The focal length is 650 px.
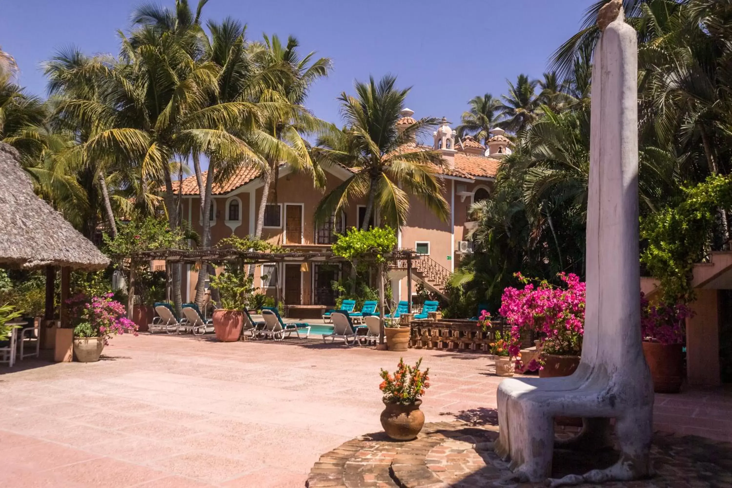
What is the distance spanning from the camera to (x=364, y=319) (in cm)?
1692

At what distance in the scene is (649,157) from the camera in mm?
12273

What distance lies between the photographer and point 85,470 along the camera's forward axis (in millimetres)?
5738

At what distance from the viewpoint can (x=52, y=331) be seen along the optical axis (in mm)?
14258

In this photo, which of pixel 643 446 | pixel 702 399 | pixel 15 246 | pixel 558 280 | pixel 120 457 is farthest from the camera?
pixel 558 280

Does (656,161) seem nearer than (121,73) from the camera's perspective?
Yes

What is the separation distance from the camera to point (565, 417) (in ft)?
19.4

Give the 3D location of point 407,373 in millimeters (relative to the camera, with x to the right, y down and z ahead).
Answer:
(460, 1449, 7254)

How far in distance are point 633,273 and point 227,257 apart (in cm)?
1566

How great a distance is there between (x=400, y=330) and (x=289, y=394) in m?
6.27

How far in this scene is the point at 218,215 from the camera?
97.8ft

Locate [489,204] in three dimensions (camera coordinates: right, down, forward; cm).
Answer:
(379, -123, 1997)

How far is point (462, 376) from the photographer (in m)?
11.4

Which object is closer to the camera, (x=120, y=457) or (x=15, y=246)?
(x=120, y=457)

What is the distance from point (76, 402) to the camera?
9008 mm

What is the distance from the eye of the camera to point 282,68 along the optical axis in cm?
2339

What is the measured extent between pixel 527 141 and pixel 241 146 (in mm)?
9558

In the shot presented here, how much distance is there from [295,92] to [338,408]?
19.2m

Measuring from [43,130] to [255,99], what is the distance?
8.07 m

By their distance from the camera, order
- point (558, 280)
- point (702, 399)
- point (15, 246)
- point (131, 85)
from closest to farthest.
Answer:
1. point (702, 399)
2. point (15, 246)
3. point (558, 280)
4. point (131, 85)

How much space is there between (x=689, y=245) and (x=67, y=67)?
23219 millimetres

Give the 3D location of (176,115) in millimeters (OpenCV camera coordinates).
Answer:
(-6308, -4291, 21609)

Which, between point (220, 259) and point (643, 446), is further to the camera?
point (220, 259)
